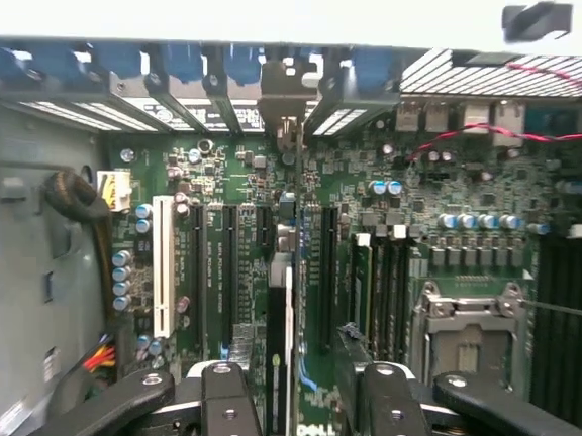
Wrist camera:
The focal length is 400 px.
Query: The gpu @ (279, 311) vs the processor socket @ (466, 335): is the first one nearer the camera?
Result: yes
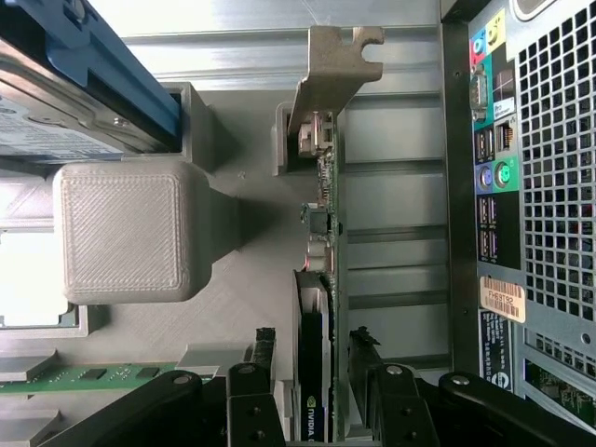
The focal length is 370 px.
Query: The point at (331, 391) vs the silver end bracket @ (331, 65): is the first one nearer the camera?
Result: no
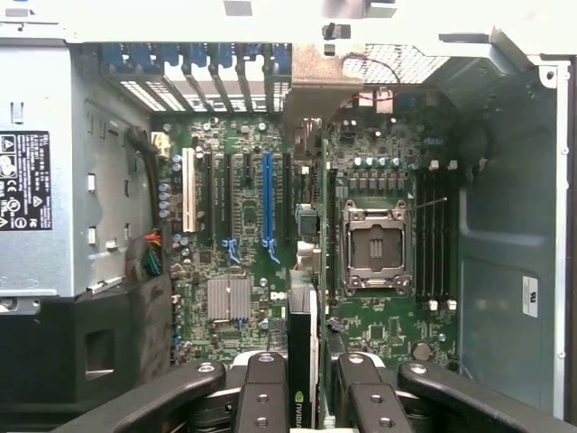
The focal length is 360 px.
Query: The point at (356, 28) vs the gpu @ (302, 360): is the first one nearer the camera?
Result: no
